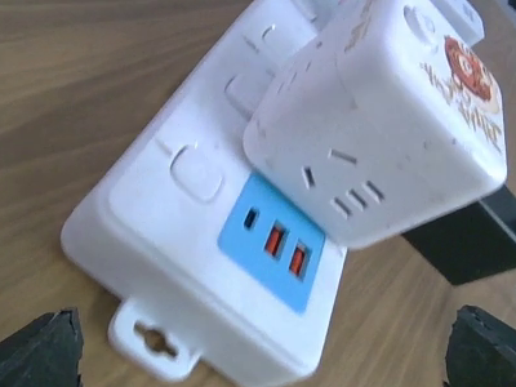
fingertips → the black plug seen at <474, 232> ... 110 millimeters
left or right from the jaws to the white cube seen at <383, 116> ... right
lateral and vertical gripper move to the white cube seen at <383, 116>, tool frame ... 31 millimeters right, 26 millimeters up
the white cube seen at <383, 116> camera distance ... 129 millimeters
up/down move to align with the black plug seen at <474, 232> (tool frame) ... 27 millimeters down
